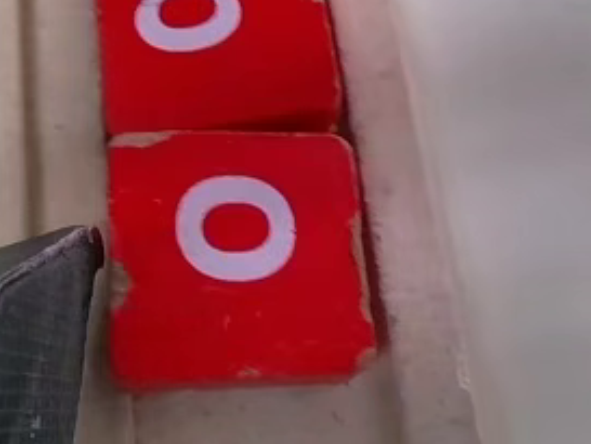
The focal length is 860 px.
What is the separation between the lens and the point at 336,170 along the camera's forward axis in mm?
105

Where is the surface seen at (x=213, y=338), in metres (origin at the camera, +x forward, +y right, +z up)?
(0.099, -0.009, -0.013)

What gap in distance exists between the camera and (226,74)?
0.11m

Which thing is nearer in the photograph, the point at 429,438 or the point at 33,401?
the point at 33,401

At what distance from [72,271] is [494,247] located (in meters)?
0.05

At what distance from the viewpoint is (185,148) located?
106 mm

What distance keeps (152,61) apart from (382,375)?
5.0 centimetres

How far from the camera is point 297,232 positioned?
0.10m

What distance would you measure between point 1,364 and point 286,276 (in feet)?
0.12

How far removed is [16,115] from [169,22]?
26 millimetres

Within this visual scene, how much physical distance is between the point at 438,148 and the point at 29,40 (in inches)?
2.41

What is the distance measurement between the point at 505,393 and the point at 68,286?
2.11 inches

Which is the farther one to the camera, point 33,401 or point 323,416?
point 323,416

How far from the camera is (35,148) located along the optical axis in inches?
4.69

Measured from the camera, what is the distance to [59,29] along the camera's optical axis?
0.411 ft

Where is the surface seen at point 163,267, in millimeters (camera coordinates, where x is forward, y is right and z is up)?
(101, -15, -5)

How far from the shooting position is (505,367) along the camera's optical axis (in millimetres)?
106

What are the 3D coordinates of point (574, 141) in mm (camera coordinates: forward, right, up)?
(117, 39, 11)

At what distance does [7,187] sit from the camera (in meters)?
0.12

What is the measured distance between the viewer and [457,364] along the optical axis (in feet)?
0.35
